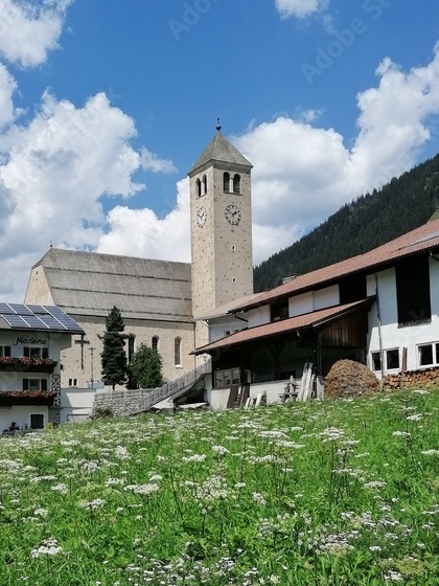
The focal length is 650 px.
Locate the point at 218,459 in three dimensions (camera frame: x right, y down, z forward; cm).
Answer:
(-1, 228, 878)

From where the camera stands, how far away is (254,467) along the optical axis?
8013 mm

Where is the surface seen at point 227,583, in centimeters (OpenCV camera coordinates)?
(6, 202, 438)

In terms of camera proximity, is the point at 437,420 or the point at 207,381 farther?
the point at 207,381

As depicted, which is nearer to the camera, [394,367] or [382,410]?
[382,410]

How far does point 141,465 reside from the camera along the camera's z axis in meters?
8.89

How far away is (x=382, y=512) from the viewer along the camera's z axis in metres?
5.91

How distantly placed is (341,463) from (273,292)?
37.2 m

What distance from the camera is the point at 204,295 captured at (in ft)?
260

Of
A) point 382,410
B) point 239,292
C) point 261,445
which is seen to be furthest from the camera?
point 239,292

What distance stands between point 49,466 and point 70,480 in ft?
5.78

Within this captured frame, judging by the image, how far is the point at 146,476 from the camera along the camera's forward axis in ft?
26.3

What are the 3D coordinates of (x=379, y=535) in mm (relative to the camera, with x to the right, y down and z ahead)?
(1166, 1765, 4720)

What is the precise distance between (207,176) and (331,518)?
253 feet

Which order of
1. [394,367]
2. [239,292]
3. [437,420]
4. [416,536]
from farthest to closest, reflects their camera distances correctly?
1. [239,292]
2. [394,367]
3. [437,420]
4. [416,536]

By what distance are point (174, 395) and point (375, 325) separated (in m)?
15.9

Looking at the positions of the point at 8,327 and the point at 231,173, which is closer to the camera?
the point at 8,327

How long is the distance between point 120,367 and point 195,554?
210 ft

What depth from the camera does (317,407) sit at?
1685 cm

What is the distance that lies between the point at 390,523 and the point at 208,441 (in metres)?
5.40

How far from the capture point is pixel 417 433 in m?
9.44

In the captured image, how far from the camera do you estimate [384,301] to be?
33347 mm

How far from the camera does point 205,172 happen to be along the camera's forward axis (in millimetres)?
81593
